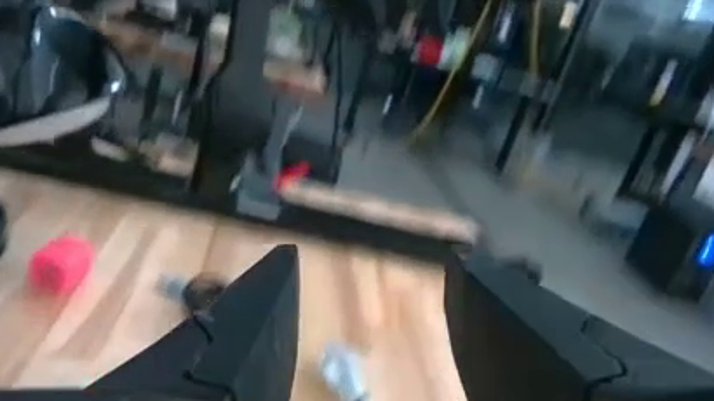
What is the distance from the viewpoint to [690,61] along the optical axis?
4.044m

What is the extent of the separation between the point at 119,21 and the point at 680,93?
3.693 meters

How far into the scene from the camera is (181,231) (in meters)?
0.607

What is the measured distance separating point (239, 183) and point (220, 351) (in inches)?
24.50

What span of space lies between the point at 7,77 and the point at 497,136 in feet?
15.399

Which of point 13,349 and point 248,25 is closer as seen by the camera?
point 13,349

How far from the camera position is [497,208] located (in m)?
3.873

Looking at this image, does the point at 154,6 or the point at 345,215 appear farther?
the point at 154,6

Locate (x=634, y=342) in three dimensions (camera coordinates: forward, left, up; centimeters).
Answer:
(6.9, -3.3, -1.7)

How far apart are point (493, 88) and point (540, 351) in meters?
4.873

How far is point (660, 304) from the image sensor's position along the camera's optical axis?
316.8 cm

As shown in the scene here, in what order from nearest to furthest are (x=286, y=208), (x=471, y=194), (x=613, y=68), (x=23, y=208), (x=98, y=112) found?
(x=98, y=112)
(x=23, y=208)
(x=286, y=208)
(x=471, y=194)
(x=613, y=68)

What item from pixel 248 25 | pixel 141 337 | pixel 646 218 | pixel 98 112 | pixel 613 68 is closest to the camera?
pixel 98 112

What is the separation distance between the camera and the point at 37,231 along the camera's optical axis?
522 millimetres

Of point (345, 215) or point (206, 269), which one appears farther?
point (345, 215)

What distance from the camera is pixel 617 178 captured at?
448.8 centimetres

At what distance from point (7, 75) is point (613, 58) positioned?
472.3 cm

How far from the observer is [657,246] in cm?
328.3

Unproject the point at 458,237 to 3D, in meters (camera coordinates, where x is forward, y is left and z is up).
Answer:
(0.797, -0.140, -0.051)

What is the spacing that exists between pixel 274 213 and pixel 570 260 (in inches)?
119.19

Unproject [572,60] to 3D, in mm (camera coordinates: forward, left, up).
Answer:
(4480, -1681, 1102)

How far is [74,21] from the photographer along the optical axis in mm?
364

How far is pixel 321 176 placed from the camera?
2009 millimetres
